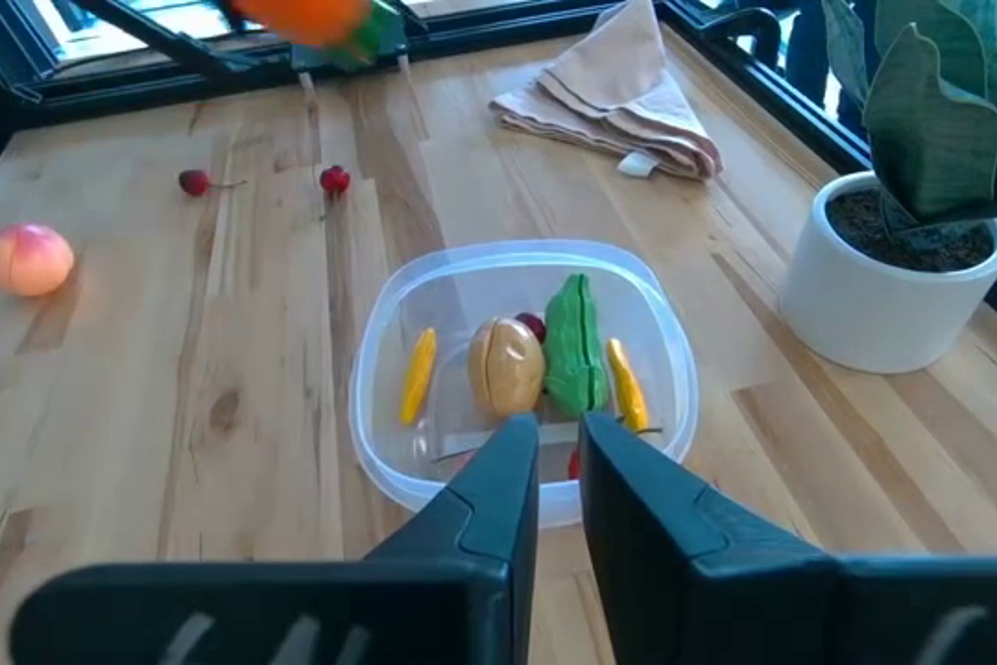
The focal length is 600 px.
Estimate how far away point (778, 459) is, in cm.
32.5
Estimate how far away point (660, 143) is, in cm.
52.5
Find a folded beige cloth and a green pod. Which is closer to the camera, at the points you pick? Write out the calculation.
Folded beige cloth: pixel (617, 96), depth ≈ 60.0 cm
Green pod: pixel (571, 342), depth ≈ 33.7 cm
Depths: 33.7 < 60.0
Closer to the camera: green pod
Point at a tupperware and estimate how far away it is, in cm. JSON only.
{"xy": [475, 290], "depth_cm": 40.9}
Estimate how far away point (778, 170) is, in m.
0.517
